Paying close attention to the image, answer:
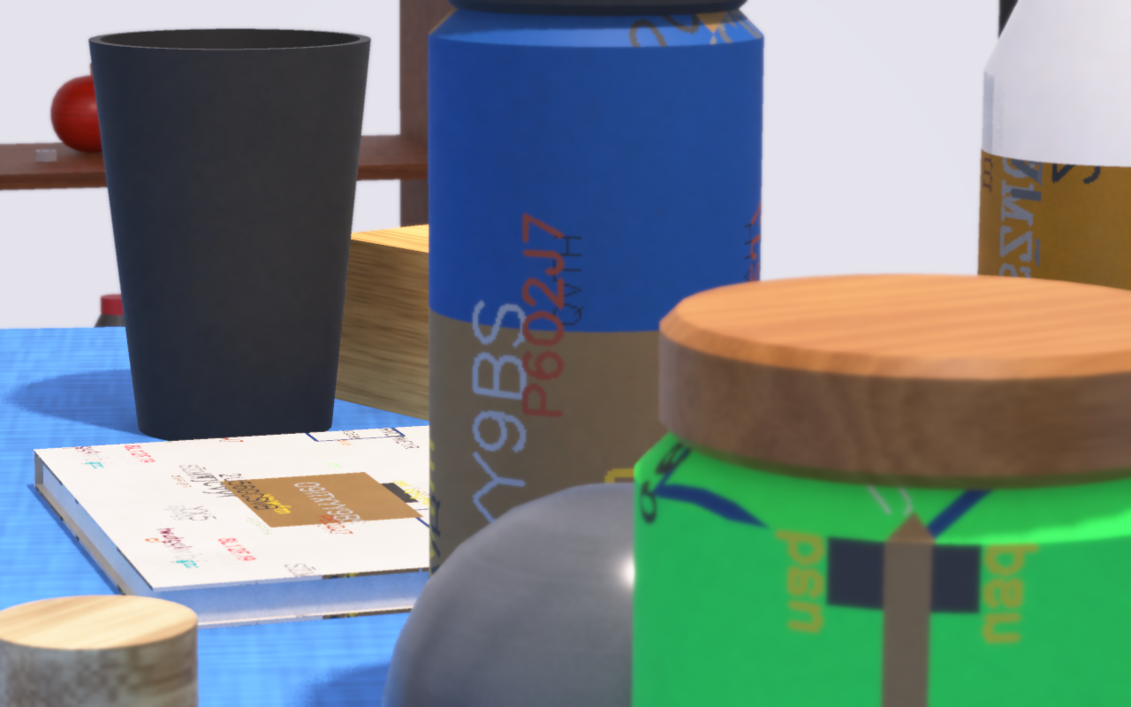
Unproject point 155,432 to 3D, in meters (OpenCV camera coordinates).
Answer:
(-0.112, 0.022, 0.877)

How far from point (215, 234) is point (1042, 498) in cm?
51.9

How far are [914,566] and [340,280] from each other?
1.762ft

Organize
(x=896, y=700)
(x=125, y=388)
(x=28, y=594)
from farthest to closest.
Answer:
1. (x=125, y=388)
2. (x=28, y=594)
3. (x=896, y=700)

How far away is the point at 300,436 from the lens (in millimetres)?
832

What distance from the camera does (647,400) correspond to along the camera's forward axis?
1.862ft

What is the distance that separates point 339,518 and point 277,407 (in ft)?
0.448

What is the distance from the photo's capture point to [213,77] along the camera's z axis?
2.760 feet

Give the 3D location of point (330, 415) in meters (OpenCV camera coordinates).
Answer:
(-0.065, 0.017, 0.891)

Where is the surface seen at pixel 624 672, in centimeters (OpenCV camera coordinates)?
(0.8, 4.5, 45.0)

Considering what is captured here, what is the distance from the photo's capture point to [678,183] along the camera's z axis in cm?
56.3

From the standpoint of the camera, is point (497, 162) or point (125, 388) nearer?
point (497, 162)

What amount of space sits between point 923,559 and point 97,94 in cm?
54.8

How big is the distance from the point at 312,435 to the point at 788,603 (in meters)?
0.482

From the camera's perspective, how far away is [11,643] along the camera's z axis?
1.566 ft

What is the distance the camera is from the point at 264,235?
855 millimetres

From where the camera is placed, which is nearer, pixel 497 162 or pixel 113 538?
pixel 497 162

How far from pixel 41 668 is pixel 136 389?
1.349ft

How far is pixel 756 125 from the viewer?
578mm

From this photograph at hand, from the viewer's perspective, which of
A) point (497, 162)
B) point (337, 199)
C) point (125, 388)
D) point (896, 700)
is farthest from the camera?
point (125, 388)

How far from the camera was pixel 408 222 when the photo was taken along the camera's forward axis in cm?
277.8

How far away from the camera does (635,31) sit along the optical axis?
55.8cm
